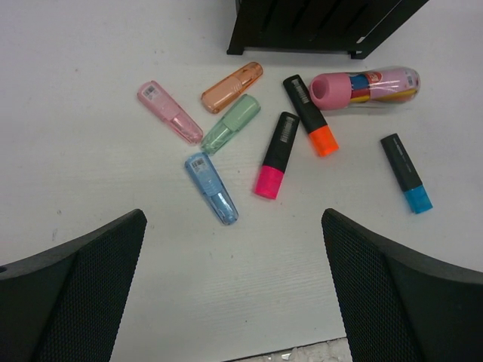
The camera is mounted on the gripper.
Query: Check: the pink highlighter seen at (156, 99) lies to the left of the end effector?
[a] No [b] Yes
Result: [b] Yes
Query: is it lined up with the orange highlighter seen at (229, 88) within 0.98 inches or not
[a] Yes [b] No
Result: [b] No
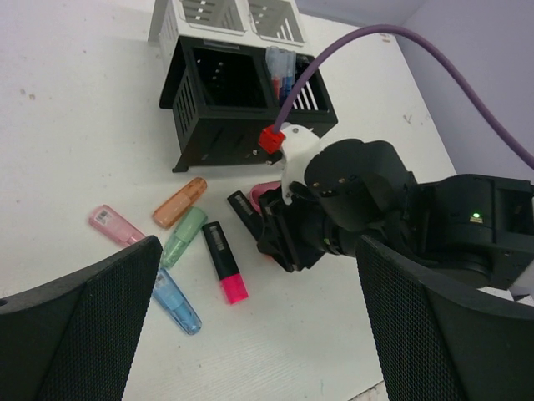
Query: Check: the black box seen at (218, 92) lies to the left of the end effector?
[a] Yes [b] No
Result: [a] Yes
